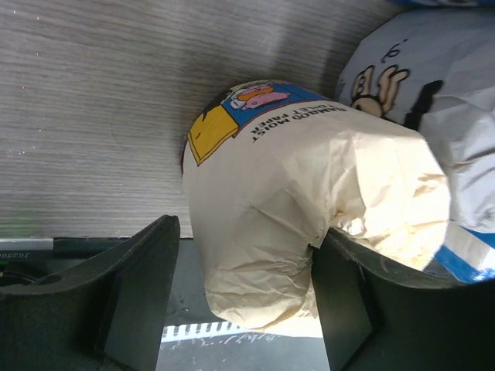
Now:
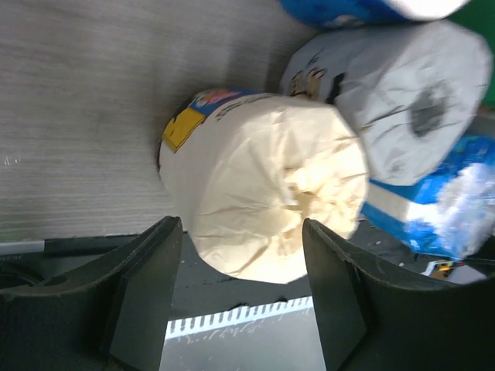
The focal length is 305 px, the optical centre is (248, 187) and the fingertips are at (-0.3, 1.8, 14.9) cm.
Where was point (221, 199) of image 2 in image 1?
[246, 252]
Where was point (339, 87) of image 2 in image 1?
[431, 102]
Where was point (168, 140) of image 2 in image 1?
[193, 145]
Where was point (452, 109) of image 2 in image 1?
out of view
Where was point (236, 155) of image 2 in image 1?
[273, 198]
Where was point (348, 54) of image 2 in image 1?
[448, 51]
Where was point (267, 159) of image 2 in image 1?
[315, 202]
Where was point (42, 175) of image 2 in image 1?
[50, 170]
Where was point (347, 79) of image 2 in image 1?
[445, 91]
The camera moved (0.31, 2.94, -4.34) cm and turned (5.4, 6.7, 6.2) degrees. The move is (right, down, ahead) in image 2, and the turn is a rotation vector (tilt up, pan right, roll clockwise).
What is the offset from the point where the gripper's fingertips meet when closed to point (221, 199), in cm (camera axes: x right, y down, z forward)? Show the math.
Match in image 1: (246, 252)
Lens distortion: small
Corrected for the turn = (246, 252) rotated by (-5.4, -6.7, -6.2) degrees = (219, 285)
Parallax in y = 285 - 199 = 86 px
Pixels from centre = 285 - 187 = 98 px
Depth = (focal length * move down - pixels from centre * move ahead) / parallax = (305 * 2.94 - 98 * (-4.34)) / 86 = (896.7 - (-425.32)) / 86 = 1322.02 / 86 = 15.4 cm
Right of the camera = (x - centre x) * depth / focal length = (221 - 248) * 15.4 / 305 = -1.4 cm
Down from the camera = (y - centre y) * depth / focal length = (199 - 187) * 15.4 / 305 = 0.6 cm
Offset = (right, down, depth) - fingertips = (-1.4, 0.6, 15.4) - (-0.3, 1.8, 14.9) = (-1.1, -1.2, 0.5) cm
If I closed now, would that point be between the fingertips? maybe
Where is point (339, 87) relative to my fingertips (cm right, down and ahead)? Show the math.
Match in image 1: (431, 102)
Lens distortion: small
Corrected for the turn = (431, 102) rotated by (-5.4, -6.7, -6.2) degrees = (374, 120)
Parallax in x = 374 - 339 = 35 px
Pixels from centre = 374 - 248 = 126 px
Depth = (focal length * move right - pixels from centre * move ahead) / parallax = (305 * 0.31 - 126 * (-4.34)) / 35 = (94.55 - (-546.84)) / 35 = 641.39 / 35 = 18.3 cm
Right of the camera = (x - centre x) * depth / focal length = (339 - 248) * 18.3 / 305 = 5.5 cm
Down from the camera = (y - centre y) * depth / focal length = (87 - 187) * 18.3 / 305 = -6.0 cm
Offset = (right, down, depth) - fingertips = (5.5, -6.0, 18.3) - (-0.3, 1.8, 14.9) = (5.8, -7.8, 3.4) cm
If I closed now, would that point be between the fingertips? no
